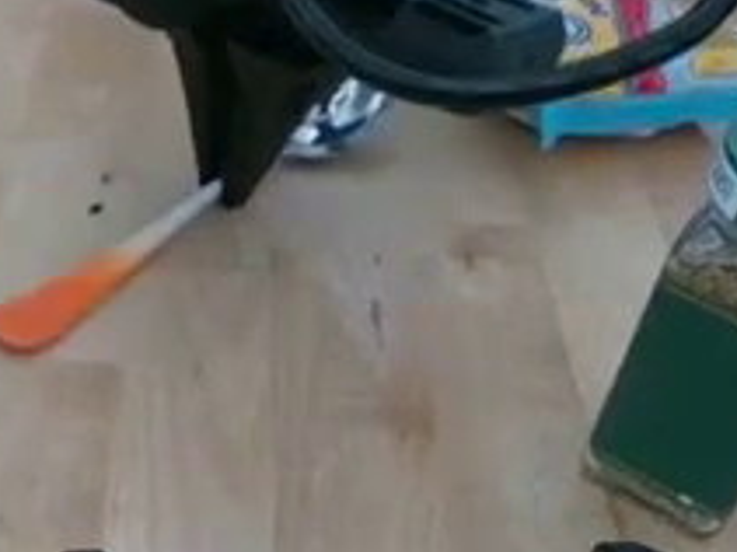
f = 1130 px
(1) What depth does the camera see the surface at (392, 172) at?
(A) 42.8 cm
(B) 91.6 cm
Solution: A
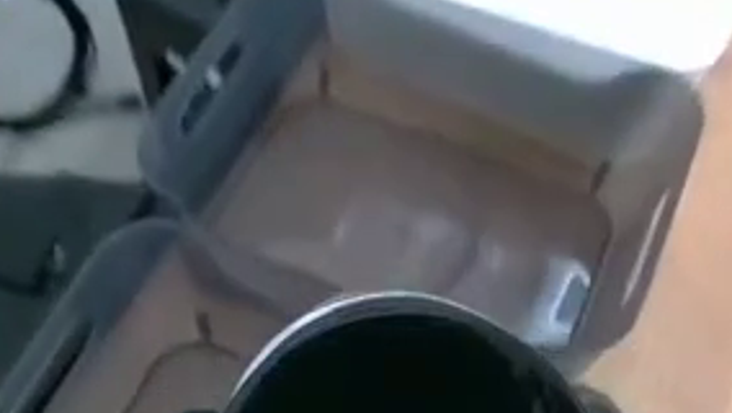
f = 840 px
(2) What depth does the camera see the surface at (493, 107) at?
(A) 75.0 cm
(B) 41.6 cm
(C) 12.7 cm
(D) 23.0 cm
Solution: B
